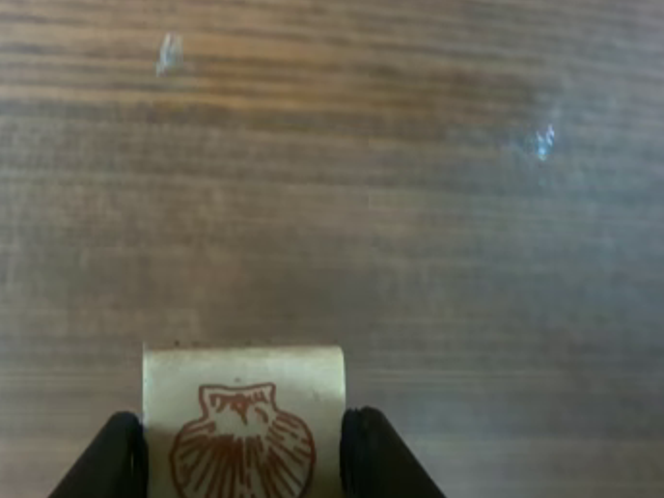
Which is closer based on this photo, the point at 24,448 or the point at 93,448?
the point at 93,448

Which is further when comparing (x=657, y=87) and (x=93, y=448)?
(x=657, y=87)

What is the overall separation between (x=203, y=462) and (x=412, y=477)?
0.032 metres

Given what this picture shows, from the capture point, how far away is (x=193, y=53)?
124mm

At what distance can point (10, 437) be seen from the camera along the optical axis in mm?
138

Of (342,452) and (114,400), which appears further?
(114,400)

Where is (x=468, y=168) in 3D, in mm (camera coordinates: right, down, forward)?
(30, -18, 147)

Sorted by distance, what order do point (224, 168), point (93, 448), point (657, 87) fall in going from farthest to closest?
point (657, 87), point (224, 168), point (93, 448)

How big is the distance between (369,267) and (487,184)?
0.109 ft

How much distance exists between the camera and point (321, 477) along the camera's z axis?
0.093 meters

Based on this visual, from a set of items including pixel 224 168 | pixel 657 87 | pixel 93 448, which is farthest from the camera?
pixel 657 87

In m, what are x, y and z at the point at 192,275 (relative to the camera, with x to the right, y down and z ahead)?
(-0.031, 0.006, 0.138)

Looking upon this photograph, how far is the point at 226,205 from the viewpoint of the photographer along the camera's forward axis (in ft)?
0.444

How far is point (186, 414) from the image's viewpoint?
9.1 centimetres

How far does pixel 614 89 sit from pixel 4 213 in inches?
5.46

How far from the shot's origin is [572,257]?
0.162 m

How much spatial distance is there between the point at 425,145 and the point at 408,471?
0.084m

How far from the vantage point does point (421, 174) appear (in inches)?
5.70

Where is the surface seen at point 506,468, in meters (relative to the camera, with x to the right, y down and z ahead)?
(0.046, 0.058, 0.177)

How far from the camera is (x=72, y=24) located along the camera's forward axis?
4.57 inches

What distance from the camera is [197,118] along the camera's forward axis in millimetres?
128

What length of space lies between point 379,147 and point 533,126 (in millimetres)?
37

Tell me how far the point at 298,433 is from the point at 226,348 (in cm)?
1.7
